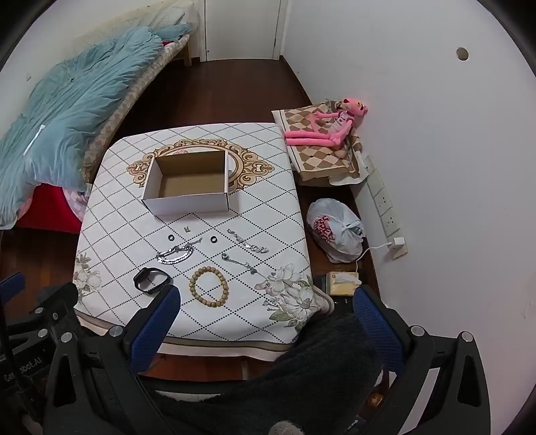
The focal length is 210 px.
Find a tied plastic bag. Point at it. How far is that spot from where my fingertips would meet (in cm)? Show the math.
Where the fingertips would meet: at (267, 284), depth: about 12.9 cm
Tied plastic bag: at (336, 229), depth: about 76.1 cm
Ahead = object depth - fingertip depth = 76.1 - 12.9 = 63.2 cm
Right of the fingertips: about 26.9 cm
Down from the fingertips: about -2.8 cm
Straight-line distance = sqrt(ahead^2 + right^2 + down^2) = sqrt(63.2^2 + 26.9^2 + (-2.8)^2) = 68.7 cm
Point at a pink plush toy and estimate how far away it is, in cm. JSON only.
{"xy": [330, 127], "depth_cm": 86.6}
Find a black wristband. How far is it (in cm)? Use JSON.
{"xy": [151, 280], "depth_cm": 36.8}
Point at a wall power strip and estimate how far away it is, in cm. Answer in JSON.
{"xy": [385, 207], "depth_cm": 71.3}
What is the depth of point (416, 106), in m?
0.45
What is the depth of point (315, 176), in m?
0.83
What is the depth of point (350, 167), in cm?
86.9
